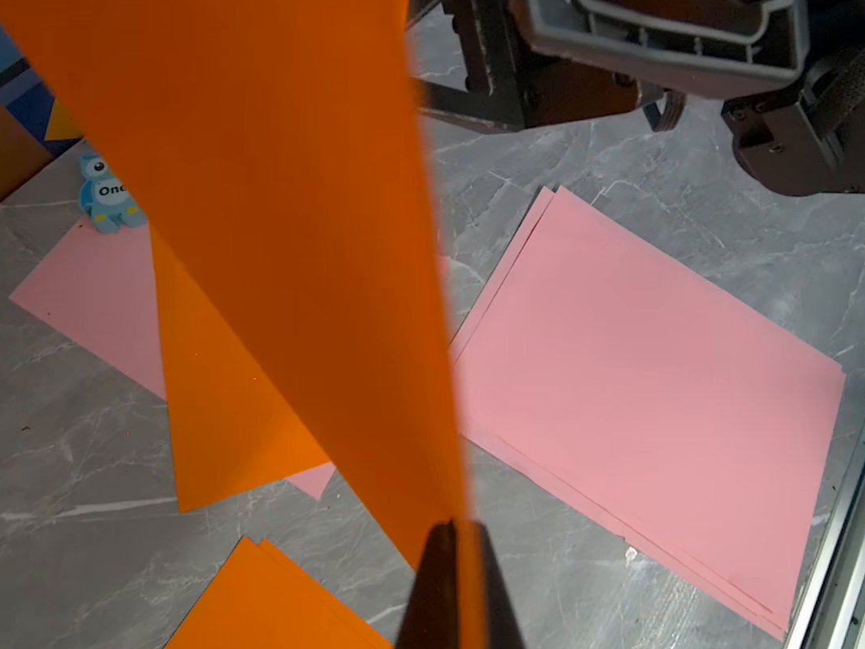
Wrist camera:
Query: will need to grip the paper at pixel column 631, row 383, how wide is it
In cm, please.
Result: About 31.7 centimetres.
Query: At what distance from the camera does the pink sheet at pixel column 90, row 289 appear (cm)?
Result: About 44.4 centimetres.
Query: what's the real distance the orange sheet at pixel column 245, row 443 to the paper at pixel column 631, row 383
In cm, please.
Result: About 31.6 centimetres.
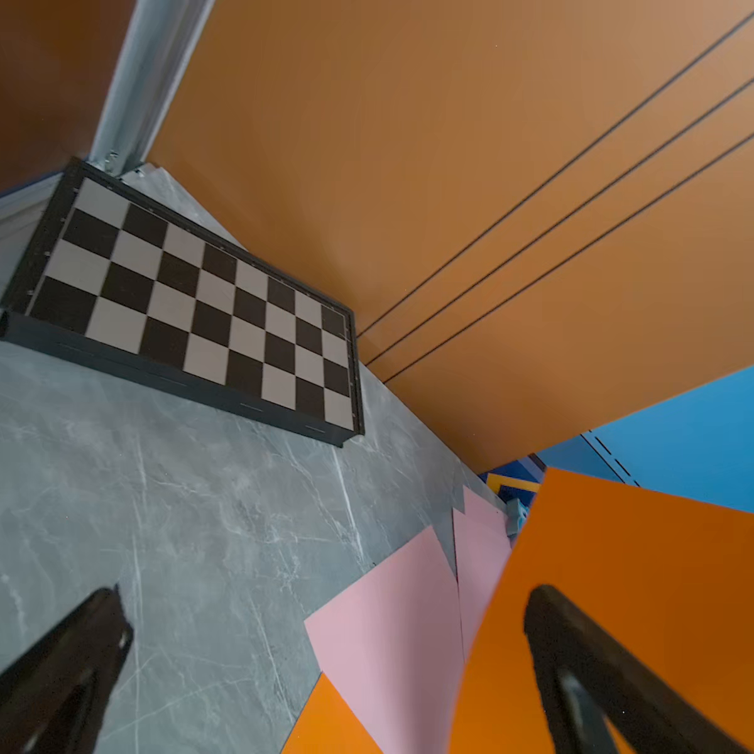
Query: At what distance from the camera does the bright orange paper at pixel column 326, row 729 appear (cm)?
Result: About 31.6 centimetres.
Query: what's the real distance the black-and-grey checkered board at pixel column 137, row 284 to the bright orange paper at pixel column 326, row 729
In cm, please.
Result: About 35.0 centimetres.
